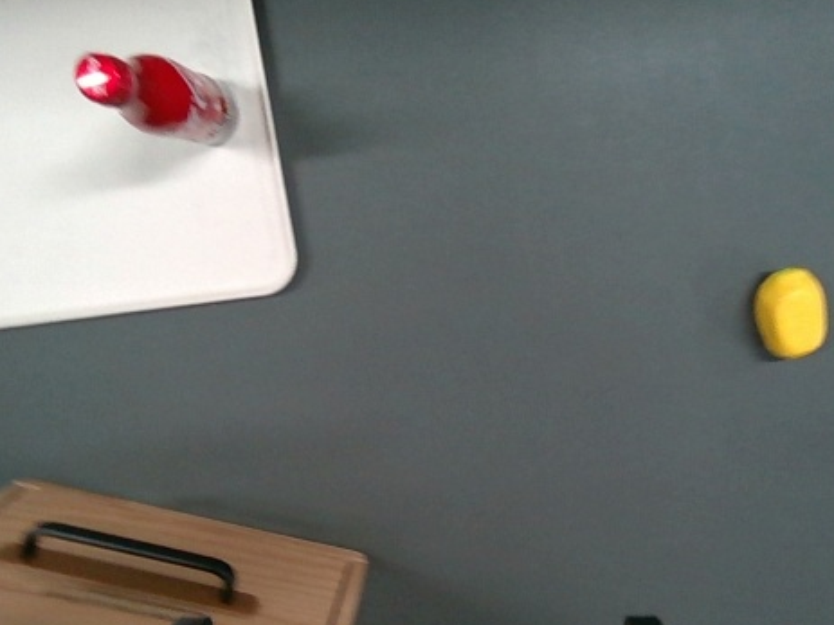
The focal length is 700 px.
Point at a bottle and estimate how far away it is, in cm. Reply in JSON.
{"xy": [164, 98], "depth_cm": 44.5}
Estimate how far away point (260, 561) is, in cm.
61.9
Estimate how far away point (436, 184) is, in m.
0.587
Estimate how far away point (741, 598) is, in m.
0.707
